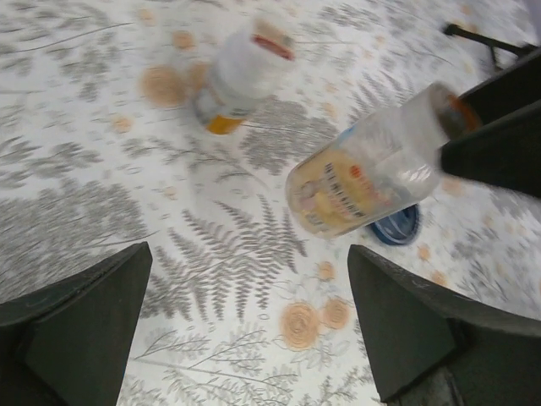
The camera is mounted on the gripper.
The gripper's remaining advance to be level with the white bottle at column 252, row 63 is 13.9 cm.
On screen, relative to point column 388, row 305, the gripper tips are higher.
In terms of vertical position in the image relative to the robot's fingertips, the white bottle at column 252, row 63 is further up.
